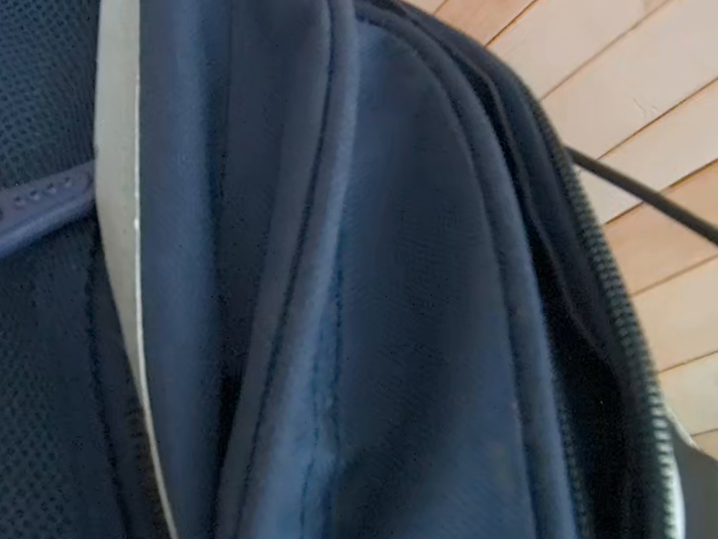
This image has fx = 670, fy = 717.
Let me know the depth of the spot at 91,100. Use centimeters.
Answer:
10.6 cm.
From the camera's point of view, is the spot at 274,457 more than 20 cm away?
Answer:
No.
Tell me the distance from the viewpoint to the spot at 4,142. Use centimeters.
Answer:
10.5 cm.
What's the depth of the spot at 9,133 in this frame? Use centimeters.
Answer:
10.6 cm.
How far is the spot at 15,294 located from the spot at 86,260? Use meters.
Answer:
0.014 m.
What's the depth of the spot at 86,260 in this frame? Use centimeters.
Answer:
9.7 cm.
